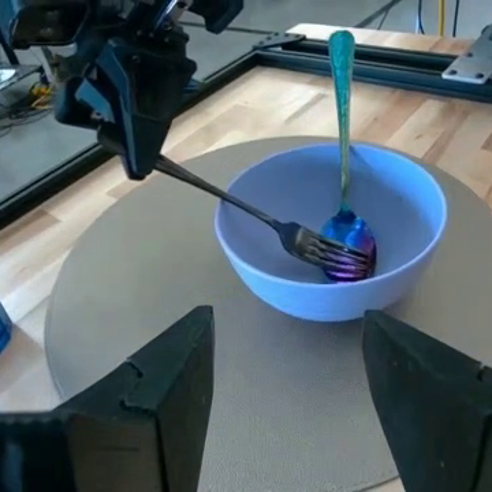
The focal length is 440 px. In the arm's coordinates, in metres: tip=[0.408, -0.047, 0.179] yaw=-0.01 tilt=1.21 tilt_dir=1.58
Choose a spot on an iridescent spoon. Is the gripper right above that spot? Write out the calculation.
Iridescent spoon: pixel (347, 230)
Spot straight below the gripper: below the image
Offset right in the image ~ 0.054 m
Offset up in the image ~ 0.190 m
Image right, in the arm's axes = (cos(yaw), sin(yaw)) = (cos(-0.01), sin(-0.01)) = (1.000, -0.010)
Image up, in the arm's axes = (-sin(yaw), cos(yaw)) = (0.010, 1.000)
Move = offset right * image right + offset up * image up = 0.054 * (1.000, -0.010) + 0.190 * (0.010, 1.000) = (0.056, 0.189) m
Target = tip + move = (0.408, -0.047) + (0.056, 0.189) = (0.464, 0.142) m
Length of the move = sqrt(0.056**2 + 0.189**2) = 0.197 m
Lined up (within 0.02 m)? 0.197 >= 0.02, so no
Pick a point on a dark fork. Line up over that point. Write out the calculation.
Dark fork: pixel (317, 250)
Spot straight below the gripper: below the image
Offset right in the image ~ 0.028 m
Offset up in the image ~ 0.165 m
Image right, in the arm's axes = (cos(yaw), sin(yaw)) = (cos(-0.01), sin(-0.01)) = (1.000, -0.010)
Image up, in the arm's axes = (-sin(yaw), cos(yaw)) = (0.010, 1.000)
Move = offset right * image right + offset up * image up = 0.028 * (1.000, -0.010) + 0.165 * (0.010, 1.000) = (0.030, 0.165) m
Target = tip + move = (0.408, -0.047) + (0.030, 0.165) = (0.438, 0.118) m
Length of the move = sqrt(0.030**2 + 0.165**2) = 0.168 m
Lined up to begin with (within 0.02 m)? 0.168 >= 0.02, so no
